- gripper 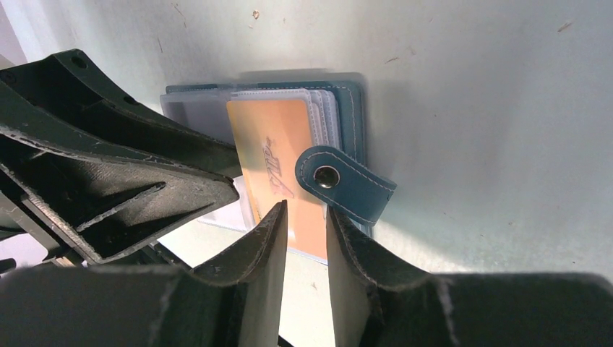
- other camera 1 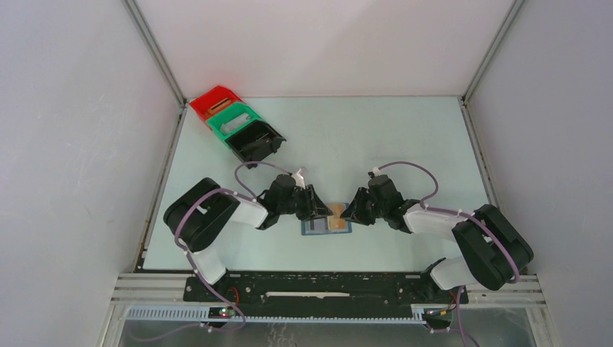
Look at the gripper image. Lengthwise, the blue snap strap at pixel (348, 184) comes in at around 42 millimeters.
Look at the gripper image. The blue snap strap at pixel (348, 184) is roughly 22 millimeters across.
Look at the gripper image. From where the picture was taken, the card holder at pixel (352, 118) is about 128 millimeters away.
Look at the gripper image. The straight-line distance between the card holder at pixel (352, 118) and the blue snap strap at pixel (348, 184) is 27 millimeters.
